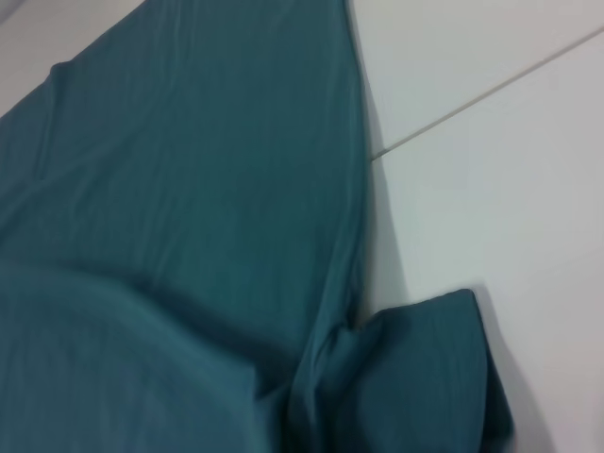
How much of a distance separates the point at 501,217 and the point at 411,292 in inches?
2.11

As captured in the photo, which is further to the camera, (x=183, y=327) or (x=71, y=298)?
(x=71, y=298)

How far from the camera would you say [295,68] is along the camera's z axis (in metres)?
0.395

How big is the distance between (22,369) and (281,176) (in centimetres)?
25.1

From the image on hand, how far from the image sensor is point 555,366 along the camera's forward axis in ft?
0.733

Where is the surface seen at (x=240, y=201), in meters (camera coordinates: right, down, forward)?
(-0.043, -0.018, 0.370)

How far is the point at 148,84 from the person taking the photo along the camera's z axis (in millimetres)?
507

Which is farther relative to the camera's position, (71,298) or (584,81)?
(71,298)

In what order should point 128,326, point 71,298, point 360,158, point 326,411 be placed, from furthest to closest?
point 71,298
point 128,326
point 360,158
point 326,411

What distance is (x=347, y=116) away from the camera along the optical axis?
346 millimetres

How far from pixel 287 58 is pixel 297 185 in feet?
0.366

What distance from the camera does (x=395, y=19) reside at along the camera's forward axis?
0.359 metres

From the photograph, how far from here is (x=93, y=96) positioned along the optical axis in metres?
0.560

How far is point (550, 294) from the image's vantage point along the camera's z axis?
0.235m

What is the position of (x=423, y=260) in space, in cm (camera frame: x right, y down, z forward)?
(5.6, 1.5, 27.5)

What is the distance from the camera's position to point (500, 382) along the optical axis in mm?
232

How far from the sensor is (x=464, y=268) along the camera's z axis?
0.261 meters

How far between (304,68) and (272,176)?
3.25 inches

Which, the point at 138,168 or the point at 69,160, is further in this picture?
the point at 69,160

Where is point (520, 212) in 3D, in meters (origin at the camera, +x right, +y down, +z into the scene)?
(0.095, -0.007, 0.258)

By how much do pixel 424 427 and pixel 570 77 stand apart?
0.174 meters

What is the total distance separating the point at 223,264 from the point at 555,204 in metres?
0.193

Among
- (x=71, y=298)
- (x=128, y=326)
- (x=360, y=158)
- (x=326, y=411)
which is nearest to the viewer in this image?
(x=326, y=411)
